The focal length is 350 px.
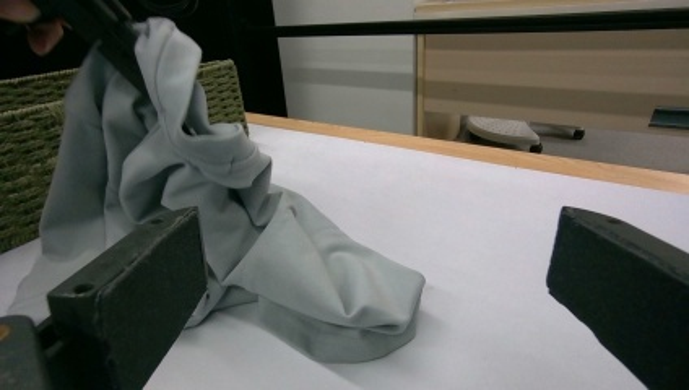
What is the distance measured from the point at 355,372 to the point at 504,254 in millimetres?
147

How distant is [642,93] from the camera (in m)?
1.074

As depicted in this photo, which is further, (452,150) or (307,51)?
(307,51)

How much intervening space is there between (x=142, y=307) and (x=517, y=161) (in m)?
0.461

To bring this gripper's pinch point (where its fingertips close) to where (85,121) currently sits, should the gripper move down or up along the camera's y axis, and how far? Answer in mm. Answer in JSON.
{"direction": "up", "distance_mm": 54}

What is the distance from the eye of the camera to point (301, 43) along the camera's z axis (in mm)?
1714

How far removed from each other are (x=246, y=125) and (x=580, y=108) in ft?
3.821

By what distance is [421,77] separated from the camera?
1454 millimetres

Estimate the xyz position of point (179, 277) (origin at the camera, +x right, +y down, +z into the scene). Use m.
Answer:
(-0.037, 0.018, 0.078)

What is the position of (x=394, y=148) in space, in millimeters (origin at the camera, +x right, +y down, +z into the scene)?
(66, -61, 468)

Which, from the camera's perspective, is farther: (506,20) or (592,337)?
(506,20)

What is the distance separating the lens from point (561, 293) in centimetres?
8.8

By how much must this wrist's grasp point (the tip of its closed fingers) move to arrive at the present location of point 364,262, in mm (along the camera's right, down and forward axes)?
(5, 38, 121)

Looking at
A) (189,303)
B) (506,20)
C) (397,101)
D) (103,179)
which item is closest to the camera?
(189,303)

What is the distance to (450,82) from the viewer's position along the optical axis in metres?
1.405

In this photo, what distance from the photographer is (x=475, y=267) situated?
26.0 centimetres

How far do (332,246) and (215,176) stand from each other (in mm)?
90

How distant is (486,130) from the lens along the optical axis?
69.51 inches

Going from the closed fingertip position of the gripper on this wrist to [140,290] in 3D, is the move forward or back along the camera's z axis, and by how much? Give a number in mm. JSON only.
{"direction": "back", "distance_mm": 46}

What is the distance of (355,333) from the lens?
208 millimetres

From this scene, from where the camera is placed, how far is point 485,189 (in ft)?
1.164

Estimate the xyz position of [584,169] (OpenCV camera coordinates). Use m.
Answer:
(0.283, -0.029, 0.414)

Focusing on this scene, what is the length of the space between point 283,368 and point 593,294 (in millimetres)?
171

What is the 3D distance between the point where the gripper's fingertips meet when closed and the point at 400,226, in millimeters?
206

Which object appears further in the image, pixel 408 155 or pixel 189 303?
pixel 408 155

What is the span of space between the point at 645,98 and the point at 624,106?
0.053 meters

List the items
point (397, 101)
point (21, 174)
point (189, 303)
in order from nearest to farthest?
point (189, 303) → point (21, 174) → point (397, 101)
